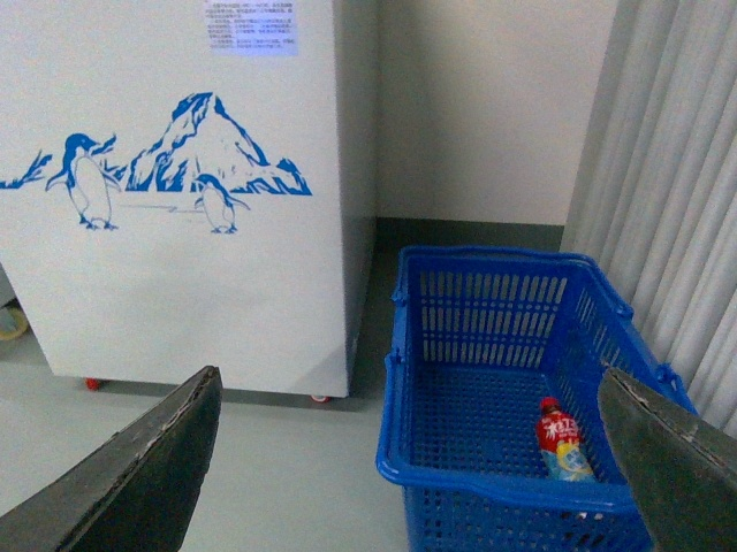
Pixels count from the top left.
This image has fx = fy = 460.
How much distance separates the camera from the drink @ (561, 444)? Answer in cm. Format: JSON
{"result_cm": 67.5}
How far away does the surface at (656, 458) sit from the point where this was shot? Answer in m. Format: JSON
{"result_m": 0.083}
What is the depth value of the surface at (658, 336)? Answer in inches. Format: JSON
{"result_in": 26.0}
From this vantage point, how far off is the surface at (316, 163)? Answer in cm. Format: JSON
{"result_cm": 57.5}
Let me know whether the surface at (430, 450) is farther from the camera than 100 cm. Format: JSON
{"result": false}
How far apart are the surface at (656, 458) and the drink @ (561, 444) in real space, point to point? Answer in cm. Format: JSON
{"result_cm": 67.0}
